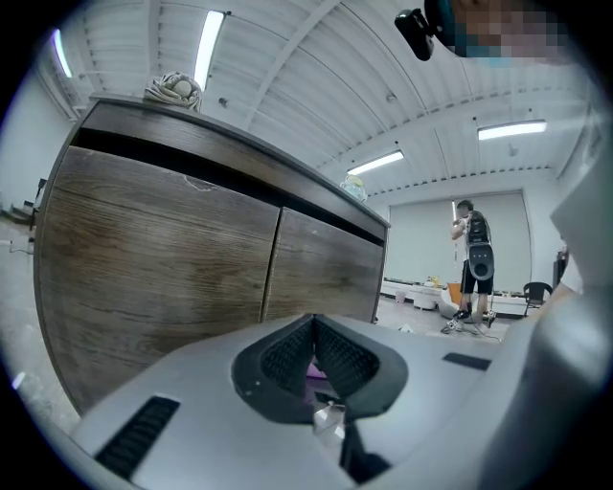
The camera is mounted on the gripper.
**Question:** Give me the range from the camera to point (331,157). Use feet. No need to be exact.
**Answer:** 9

